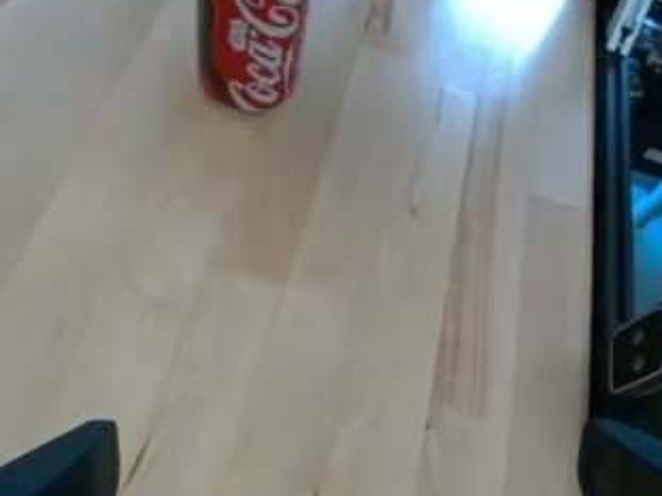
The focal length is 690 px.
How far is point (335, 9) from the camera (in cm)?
52.2
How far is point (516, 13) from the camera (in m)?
0.569
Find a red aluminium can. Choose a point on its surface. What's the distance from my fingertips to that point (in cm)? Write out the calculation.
Where the fingertips would meet: at (342, 449), depth ≈ 11.0 cm
Red aluminium can: at (252, 1), depth ≈ 39.3 cm
Forward = object depth - fingertip depth = 39.3 - 11.0 = 28.3 cm
Right of the fingertips ≈ -2.5 cm
Down from the fingertips ≈ -20.7 cm
Straight-line distance = √(forward² + right² + down²) = √(28.3² + (-2.5)² + (-20.7)²) = 35.2 cm
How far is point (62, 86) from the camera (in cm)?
43.1
